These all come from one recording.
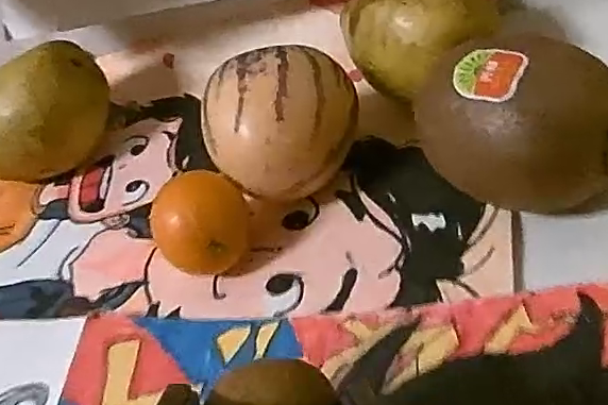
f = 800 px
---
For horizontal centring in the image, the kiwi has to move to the left.
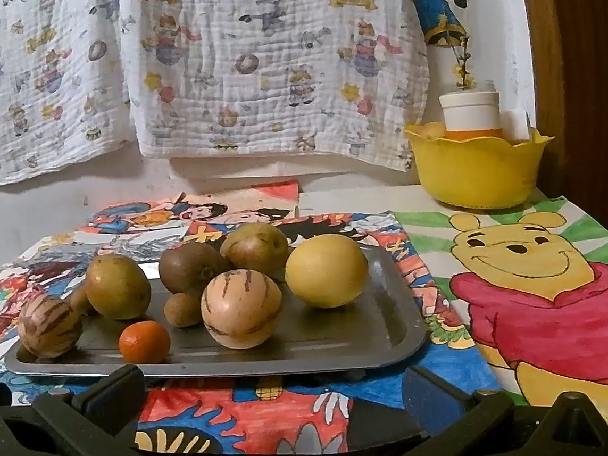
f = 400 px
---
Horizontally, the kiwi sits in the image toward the left.
